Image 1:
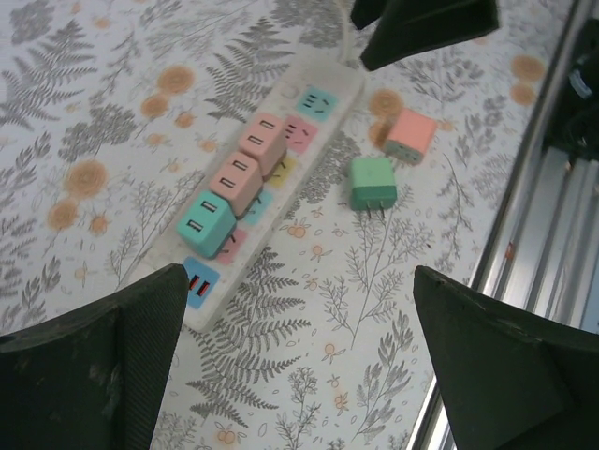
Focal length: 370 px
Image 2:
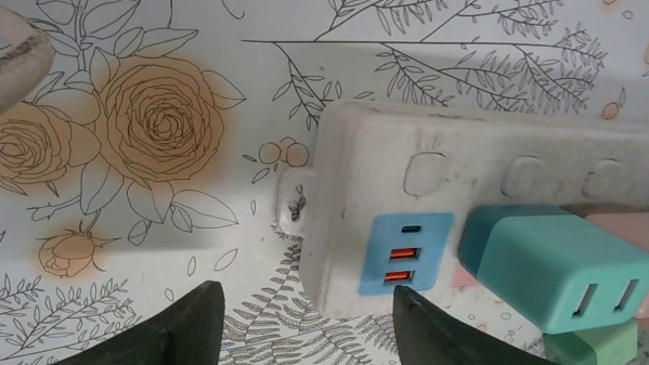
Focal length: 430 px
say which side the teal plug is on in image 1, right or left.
left

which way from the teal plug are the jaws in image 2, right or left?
left

